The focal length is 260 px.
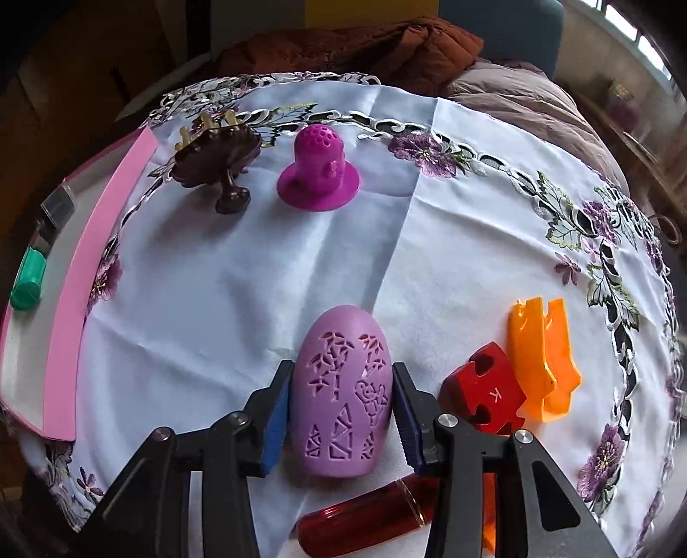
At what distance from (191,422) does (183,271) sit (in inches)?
3.52

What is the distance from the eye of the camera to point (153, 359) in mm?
120

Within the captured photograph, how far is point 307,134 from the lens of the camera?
133mm

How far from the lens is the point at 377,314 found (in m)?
0.13

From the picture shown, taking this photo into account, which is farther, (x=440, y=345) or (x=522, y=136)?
(x=522, y=136)

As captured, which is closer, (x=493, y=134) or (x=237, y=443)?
(x=237, y=443)

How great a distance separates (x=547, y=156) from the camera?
19.7cm

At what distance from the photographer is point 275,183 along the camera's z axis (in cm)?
16.9

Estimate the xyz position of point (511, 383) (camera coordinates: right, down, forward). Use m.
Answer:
(0.082, 0.040, 0.105)

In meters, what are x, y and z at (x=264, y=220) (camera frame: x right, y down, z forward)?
(-0.049, -0.050, 0.157)

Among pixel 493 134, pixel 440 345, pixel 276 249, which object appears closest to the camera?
pixel 440 345

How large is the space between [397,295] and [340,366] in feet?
0.18

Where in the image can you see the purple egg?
(341,395)

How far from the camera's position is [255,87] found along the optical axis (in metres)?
0.25

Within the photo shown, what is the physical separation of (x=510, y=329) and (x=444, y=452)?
9.6cm

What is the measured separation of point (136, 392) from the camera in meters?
0.11

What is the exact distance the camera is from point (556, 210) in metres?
0.17

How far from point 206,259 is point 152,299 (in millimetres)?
44
